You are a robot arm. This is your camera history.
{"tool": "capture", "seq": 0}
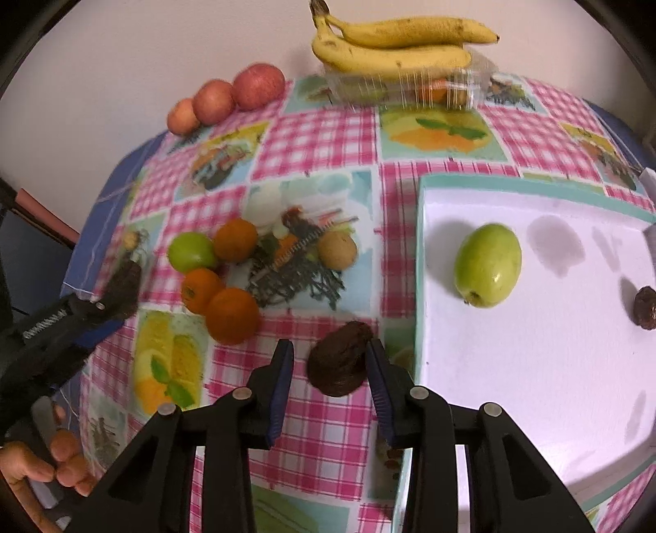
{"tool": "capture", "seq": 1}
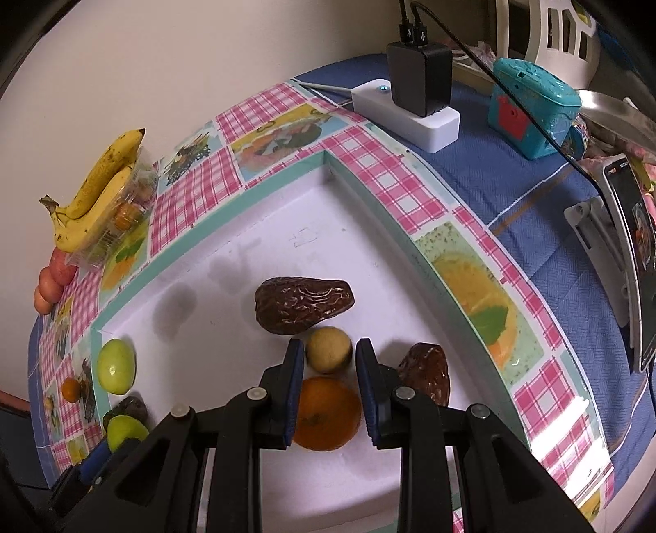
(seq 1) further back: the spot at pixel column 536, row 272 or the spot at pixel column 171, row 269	spot at pixel column 171, row 269
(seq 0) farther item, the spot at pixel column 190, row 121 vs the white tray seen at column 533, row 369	spot at pixel column 190, row 121
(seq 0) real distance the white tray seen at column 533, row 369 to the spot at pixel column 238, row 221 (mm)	230
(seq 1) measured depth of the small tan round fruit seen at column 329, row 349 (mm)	112
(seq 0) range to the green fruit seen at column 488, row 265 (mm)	106
